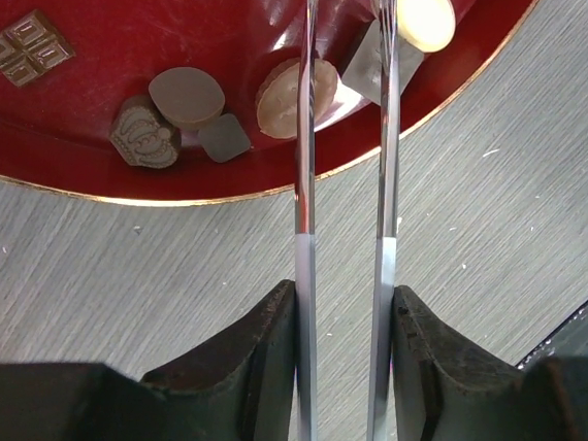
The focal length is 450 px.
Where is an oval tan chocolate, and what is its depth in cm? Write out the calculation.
Location: (186, 92)
Edges: (161, 113), (214, 78)
Size in pixels = sqrt((214 - 161)**2 + (113 - 78)**2) = 64 px
Actual size ~ 2.4 cm
Depth = focal length * actual size / size in pixels = 450 * 2.4 / 64 = 16.9 cm
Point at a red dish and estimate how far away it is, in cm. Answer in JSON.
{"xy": [25, 134], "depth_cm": 16.5}
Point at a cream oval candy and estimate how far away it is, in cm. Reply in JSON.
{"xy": [276, 93], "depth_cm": 17.0}
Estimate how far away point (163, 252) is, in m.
0.216
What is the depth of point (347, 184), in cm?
22.6
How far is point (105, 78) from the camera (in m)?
0.166
